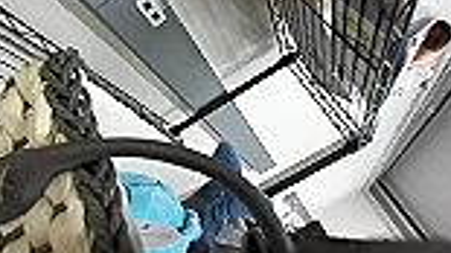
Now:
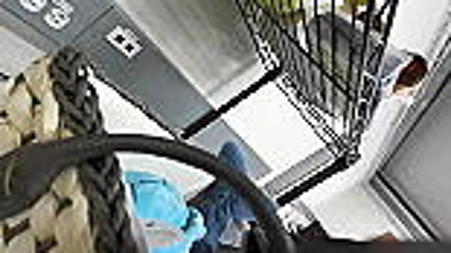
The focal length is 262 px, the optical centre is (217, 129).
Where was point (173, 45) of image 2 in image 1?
[195, 20]
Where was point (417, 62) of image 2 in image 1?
[441, 27]
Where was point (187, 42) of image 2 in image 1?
[209, 19]
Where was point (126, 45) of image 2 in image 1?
[153, 13]
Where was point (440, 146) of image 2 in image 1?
[444, 155]
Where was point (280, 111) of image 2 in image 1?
[292, 99]
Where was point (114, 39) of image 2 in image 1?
[143, 5]
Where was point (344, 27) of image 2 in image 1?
out of view
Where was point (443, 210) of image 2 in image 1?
[442, 221]
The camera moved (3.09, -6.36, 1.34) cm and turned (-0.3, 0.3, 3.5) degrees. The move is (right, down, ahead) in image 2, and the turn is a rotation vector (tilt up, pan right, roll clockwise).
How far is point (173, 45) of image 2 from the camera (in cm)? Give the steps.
In image 1: (195, 20)
Lens distortion: small
Without the rotation = (195, 20) rotated by (0.3, -0.3, -3.5) degrees = (187, 20)
Parallax in y = 20 − 45 = -25 px
Pixels from centre = 20 − 129 = -109 px
Depth = (focal length × move down − pixels from centre × move ahead) / parallax = (262 × (-6.36) − (-109) × 1.34) / (-25) = (-1666.32 − (-146.06)) / (-25) = -1520.26 / (-25) = 60.8 cm
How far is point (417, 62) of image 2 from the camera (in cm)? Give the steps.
In image 1: (441, 27)
Lens distortion: small
Without the rotation = (441, 27) rotated by (0.3, -0.3, -3.5) degrees = (432, 12)
Parallax in y = 12 − 62 = -50 px
Pixels from centre = 12 − 129 = -117 px
Depth = (focal length × move down − pixels from centre × move ahead) / parallax = (262 × (-6.36) − (-117) × 1.34) / (-50) = (-1666.32 − (-156.78)) / (-50) = -1509.54 / (-50) = 30.2 cm
